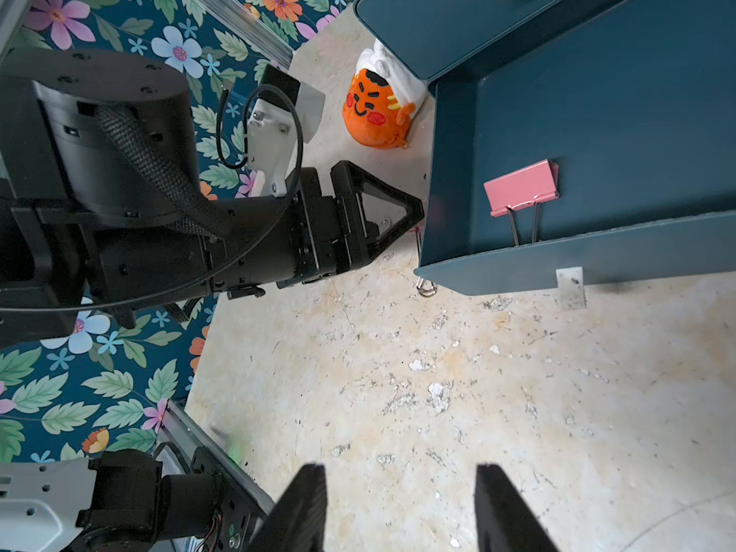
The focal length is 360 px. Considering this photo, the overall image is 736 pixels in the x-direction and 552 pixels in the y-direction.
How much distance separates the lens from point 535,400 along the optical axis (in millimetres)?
220

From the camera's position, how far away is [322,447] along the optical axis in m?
0.36

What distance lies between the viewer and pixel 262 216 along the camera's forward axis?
9.00 inches

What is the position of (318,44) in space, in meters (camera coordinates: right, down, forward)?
(-0.089, -0.400, 0.678)

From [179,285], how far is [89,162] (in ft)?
0.23

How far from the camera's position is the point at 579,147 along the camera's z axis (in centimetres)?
23.1

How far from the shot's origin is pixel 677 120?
0.19 meters

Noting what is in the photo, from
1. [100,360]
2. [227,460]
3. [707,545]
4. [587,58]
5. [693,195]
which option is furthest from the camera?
[100,360]

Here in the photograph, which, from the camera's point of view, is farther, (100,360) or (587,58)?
(100,360)

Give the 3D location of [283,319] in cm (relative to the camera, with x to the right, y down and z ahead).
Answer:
(-11.0, 5.4, 49.1)

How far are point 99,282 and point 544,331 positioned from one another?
0.26m

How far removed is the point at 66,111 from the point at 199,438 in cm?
54.9

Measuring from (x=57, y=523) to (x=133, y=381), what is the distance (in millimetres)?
403

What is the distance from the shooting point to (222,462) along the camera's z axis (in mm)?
499

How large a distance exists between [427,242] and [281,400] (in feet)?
0.94

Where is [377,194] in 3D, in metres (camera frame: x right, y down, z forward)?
(0.008, -0.053, 0.250)

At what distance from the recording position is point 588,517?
0.605ft

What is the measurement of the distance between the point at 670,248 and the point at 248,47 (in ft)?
2.99

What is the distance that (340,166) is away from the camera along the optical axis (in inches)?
9.16

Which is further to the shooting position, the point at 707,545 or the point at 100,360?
the point at 100,360

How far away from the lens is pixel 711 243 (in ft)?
0.48

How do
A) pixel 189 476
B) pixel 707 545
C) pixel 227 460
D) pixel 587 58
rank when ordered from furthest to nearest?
pixel 227 460, pixel 189 476, pixel 587 58, pixel 707 545

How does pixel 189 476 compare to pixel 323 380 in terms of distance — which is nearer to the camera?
pixel 323 380
